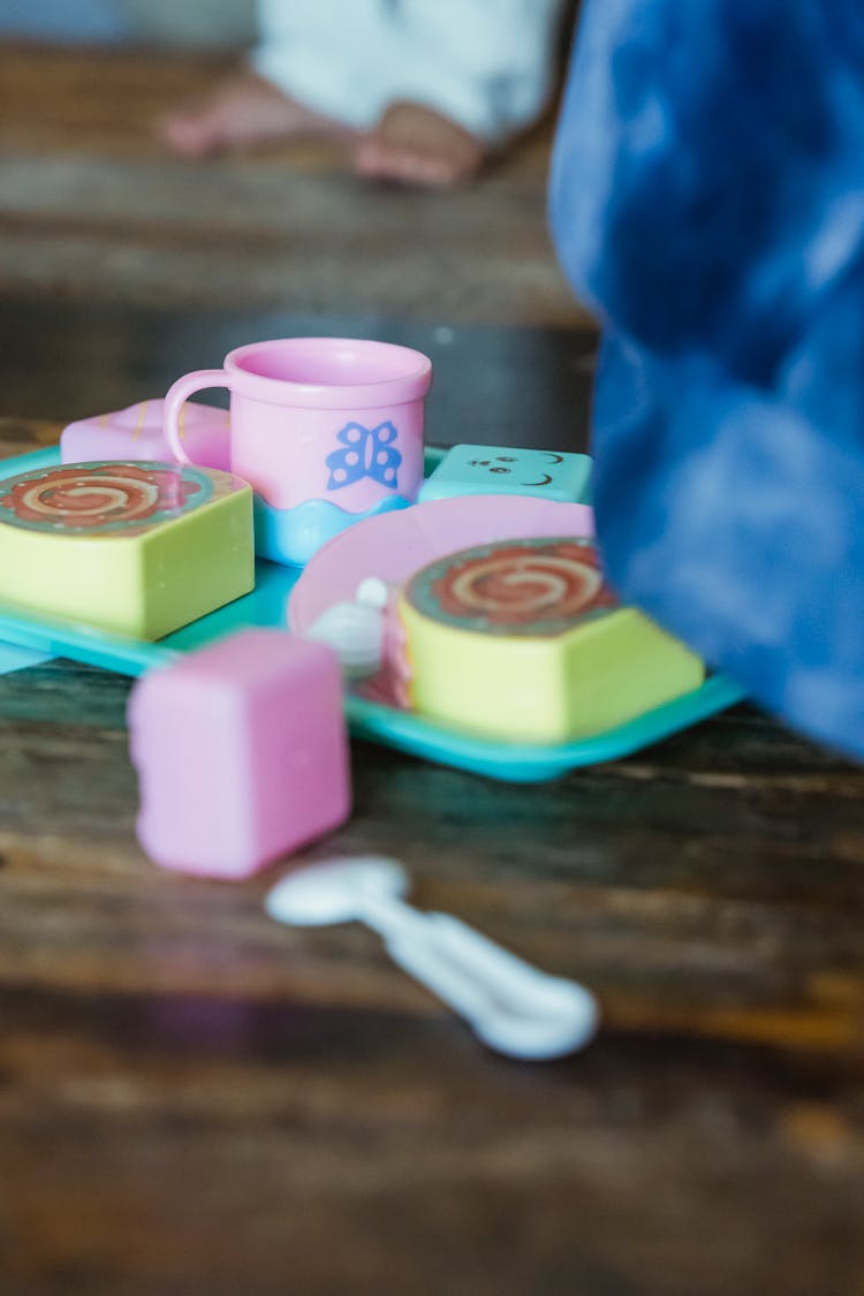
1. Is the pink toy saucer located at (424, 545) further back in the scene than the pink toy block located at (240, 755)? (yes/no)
yes
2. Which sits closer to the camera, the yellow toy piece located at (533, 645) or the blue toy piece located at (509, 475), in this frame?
That's the yellow toy piece.
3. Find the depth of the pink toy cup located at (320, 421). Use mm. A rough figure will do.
692 mm from the camera.
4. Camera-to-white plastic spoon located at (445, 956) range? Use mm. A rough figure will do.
It's 507 mm away.
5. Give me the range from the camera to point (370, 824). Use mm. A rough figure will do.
559 mm.
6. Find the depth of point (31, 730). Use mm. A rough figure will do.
Around 602 mm.
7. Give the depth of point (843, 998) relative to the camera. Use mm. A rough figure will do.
Approximately 500 mm.
